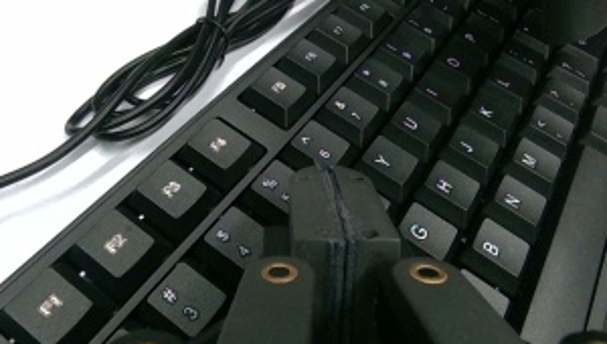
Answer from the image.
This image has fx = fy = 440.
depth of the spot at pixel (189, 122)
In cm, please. 13.0
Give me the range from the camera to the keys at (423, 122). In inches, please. 5.6
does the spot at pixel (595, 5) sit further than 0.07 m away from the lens yes
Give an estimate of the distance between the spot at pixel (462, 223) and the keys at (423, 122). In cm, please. 3.6
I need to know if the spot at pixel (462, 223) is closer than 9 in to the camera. yes
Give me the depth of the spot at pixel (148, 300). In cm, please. 9.7
